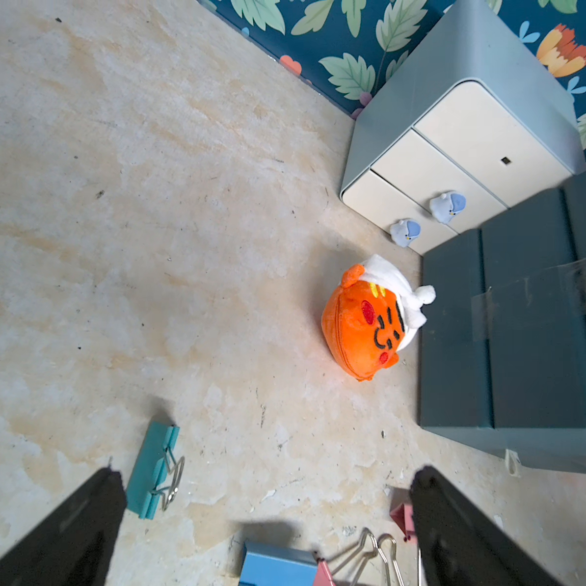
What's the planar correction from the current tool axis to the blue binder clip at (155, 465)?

left 0.076 m; down 0.098 m

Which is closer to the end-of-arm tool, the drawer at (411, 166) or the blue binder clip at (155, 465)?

the blue binder clip

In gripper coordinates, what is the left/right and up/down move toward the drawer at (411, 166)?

right 0.137 m; up 0.048 m

